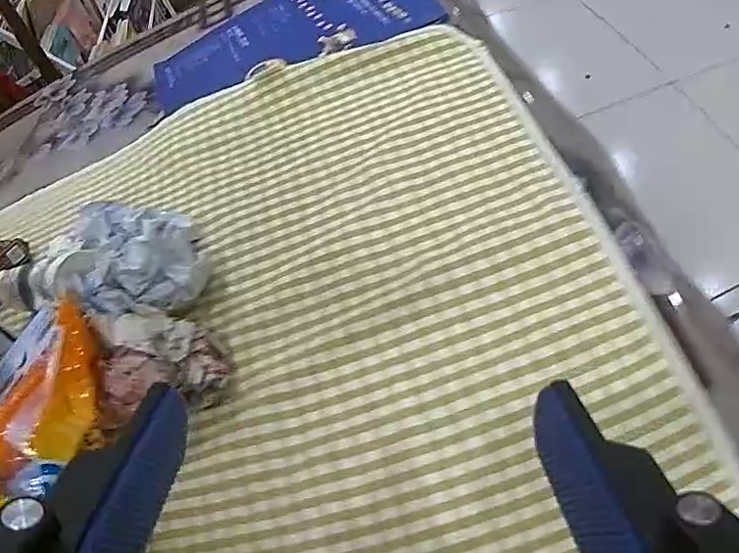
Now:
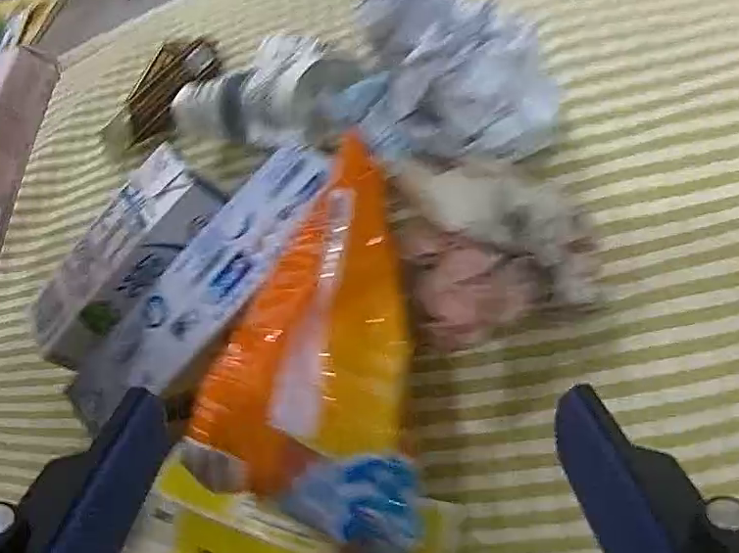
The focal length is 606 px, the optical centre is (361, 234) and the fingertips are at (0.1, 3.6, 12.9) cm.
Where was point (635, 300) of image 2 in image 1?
[250, 390]
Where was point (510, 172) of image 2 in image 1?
[162, 313]
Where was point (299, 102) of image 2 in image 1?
[60, 282]
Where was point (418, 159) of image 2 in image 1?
[111, 309]
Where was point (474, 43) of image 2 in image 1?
[131, 237]
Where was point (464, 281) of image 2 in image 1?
[125, 372]
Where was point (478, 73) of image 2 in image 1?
[132, 256]
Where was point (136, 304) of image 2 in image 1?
out of view
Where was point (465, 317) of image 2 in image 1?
[124, 393]
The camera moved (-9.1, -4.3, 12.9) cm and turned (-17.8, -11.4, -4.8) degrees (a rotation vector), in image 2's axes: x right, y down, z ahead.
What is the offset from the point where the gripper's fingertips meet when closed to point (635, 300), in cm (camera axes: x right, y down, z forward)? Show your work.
Match in image 1: (250, 390)
Lens distortion: too large to triangulate
Depth by eye ≈ 19.3 cm
Right of the camera ≈ 9.5 cm
Down from the camera ≈ 2.3 cm
From the fingertips = (right, down, depth) - fingertips = (9.5, 2.3, 19.3) - (0.1, 3.6, 12.9) = (9.4, -1.3, 6.4) cm
Between the fingers? no
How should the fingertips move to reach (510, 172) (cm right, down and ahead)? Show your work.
Match in image 1: (162, 313)
Lens distortion: too large to triangulate
Depth by eye ≈ 18.3 cm
Right of the camera = (x - centre x) * depth / focal length = (510 - 361) * 18.3 / 606 = 4.5 cm
Down from the camera = (y - centre y) * depth / focal length = (172 - 234) * 18.3 / 606 = -1.9 cm
From the fingertips = (right, down, depth) - fingertips = (4.5, -1.9, 18.3) - (0.1, 3.6, 12.9) = (4.4, -5.5, 5.4) cm
Between the fingers? no
